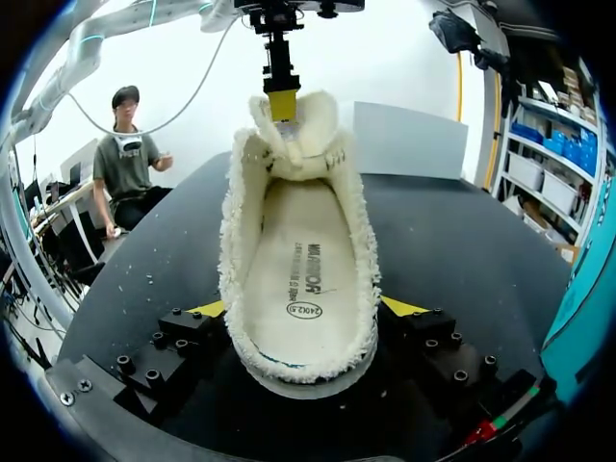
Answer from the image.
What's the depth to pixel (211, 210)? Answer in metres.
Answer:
0.251 metres
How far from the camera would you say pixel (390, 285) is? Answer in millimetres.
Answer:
141 millimetres
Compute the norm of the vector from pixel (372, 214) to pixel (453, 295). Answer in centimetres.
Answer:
13.8 centimetres
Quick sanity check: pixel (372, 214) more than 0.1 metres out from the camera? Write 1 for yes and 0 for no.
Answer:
1
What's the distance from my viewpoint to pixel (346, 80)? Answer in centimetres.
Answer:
116.8 centimetres
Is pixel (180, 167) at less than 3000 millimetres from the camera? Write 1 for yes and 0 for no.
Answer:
1
